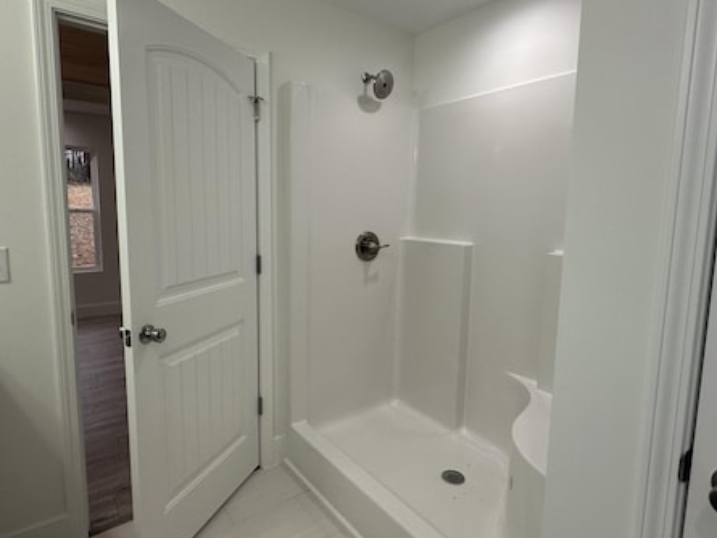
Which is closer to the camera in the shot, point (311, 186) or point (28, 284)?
point (28, 284)

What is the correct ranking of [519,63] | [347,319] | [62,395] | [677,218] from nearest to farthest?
[677,218] → [62,395] → [519,63] → [347,319]

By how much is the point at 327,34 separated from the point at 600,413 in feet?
6.51

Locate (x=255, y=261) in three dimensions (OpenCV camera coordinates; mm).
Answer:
(-481, -37, 1940)

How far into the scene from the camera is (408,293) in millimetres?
2439

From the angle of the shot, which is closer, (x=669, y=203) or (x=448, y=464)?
(x=669, y=203)

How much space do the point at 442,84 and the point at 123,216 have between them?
68.3 inches

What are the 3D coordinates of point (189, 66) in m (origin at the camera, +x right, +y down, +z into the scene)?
(-0.61, -0.73, 1.48)

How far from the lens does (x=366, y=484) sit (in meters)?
1.72

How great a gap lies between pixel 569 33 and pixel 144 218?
1781 mm

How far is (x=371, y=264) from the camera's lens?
2.33 metres

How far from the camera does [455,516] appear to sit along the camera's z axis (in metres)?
1.72

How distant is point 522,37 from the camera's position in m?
1.84

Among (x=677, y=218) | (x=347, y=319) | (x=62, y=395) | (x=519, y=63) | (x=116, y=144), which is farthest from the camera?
(x=347, y=319)

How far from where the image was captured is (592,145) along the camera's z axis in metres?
0.79

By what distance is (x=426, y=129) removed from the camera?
2.31m

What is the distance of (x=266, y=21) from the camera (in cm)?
185

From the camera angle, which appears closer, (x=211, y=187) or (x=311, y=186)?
(x=211, y=187)

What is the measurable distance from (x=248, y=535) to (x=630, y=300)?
1691mm

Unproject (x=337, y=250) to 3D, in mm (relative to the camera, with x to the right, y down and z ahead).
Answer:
(-111, -101, 2180)

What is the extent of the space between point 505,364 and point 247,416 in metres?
1.27

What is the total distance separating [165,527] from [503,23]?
2508mm

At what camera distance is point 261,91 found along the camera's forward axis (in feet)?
6.08
